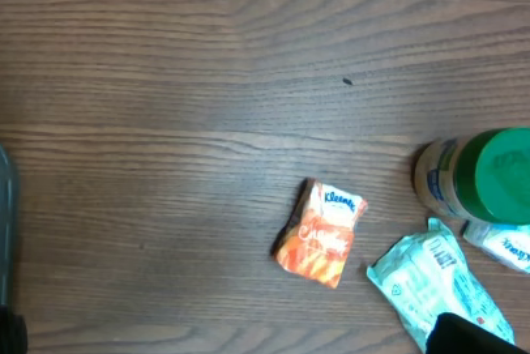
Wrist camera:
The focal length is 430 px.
**In the real world, how wide is the orange tissue pack in cm? A rough figure will do. Write numbers in words.**
Five centimetres.

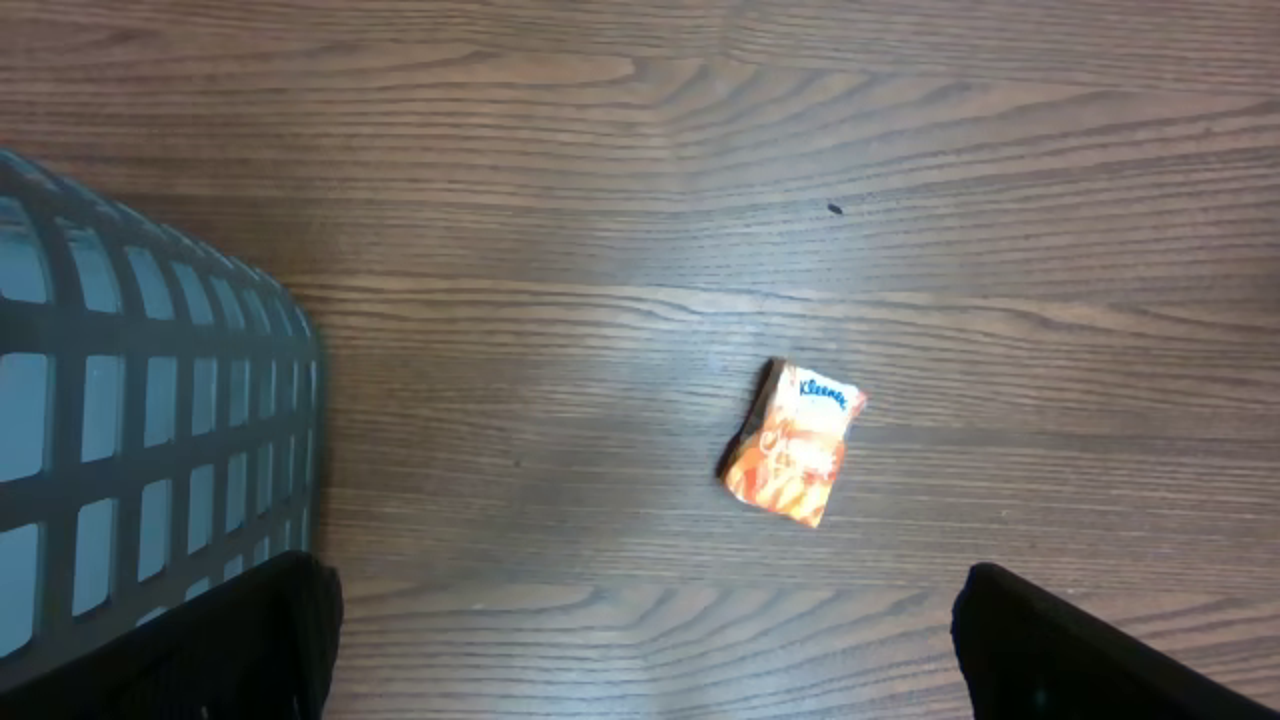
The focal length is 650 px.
**In the real world, how wide is the tissue pack in cm? A rough figure will do. Write numbers in words.**
Five centimetres.

